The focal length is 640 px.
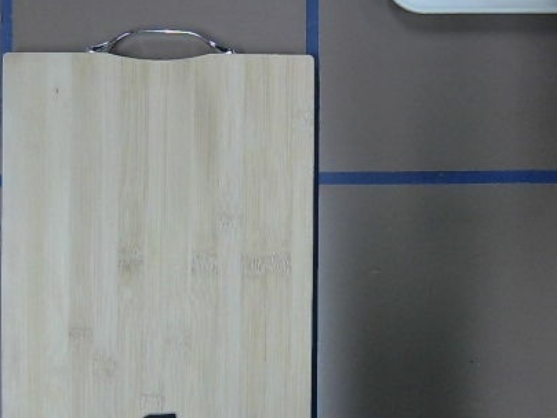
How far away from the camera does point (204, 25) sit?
50.0 centimetres

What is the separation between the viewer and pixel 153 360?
0.50 m

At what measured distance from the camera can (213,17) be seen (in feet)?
1.64

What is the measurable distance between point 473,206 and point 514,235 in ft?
0.13

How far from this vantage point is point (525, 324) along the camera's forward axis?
1.614ft

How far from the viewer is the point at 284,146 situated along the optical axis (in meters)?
0.49

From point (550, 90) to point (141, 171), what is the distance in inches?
12.71

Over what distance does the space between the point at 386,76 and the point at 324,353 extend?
22.3cm

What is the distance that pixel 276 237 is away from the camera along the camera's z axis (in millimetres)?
495

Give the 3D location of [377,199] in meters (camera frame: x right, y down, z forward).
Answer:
(0.077, -0.008, 0.497)

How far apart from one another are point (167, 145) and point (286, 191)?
97 mm

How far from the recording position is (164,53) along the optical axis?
19.72 inches

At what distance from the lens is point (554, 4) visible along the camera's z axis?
476 mm

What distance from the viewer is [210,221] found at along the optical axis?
49.7cm

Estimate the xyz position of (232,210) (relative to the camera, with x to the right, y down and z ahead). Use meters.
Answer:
(-0.035, 0.001, 0.496)

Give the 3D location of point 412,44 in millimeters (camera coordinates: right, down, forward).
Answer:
(104, -127, 489)

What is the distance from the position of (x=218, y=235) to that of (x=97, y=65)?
0.16 metres

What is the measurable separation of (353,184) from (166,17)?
0.20 metres
